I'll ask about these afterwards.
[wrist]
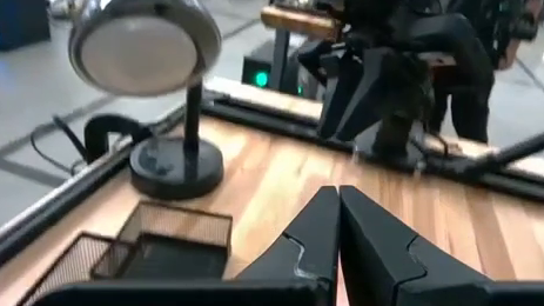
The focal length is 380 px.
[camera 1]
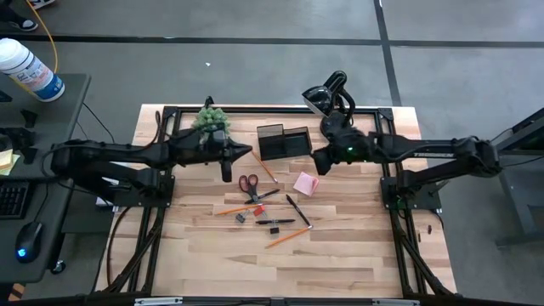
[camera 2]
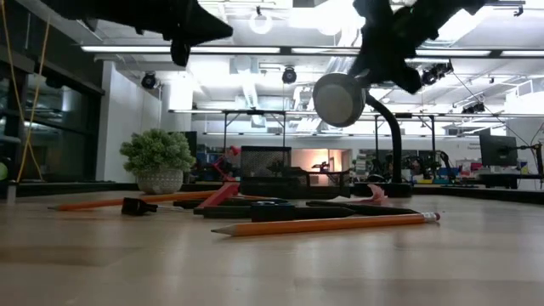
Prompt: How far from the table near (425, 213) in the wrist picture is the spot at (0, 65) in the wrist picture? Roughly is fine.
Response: 333 cm

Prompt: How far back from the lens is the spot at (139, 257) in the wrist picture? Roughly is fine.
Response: 43 cm

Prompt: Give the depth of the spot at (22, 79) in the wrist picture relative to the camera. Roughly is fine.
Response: 279 cm

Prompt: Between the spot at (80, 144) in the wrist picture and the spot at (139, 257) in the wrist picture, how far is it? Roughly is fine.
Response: 25 cm

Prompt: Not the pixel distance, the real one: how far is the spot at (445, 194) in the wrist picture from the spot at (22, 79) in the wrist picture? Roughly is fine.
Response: 304 cm

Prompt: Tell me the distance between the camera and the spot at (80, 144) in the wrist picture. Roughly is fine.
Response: 59 cm

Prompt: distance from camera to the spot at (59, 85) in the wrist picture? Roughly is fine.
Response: 280 cm

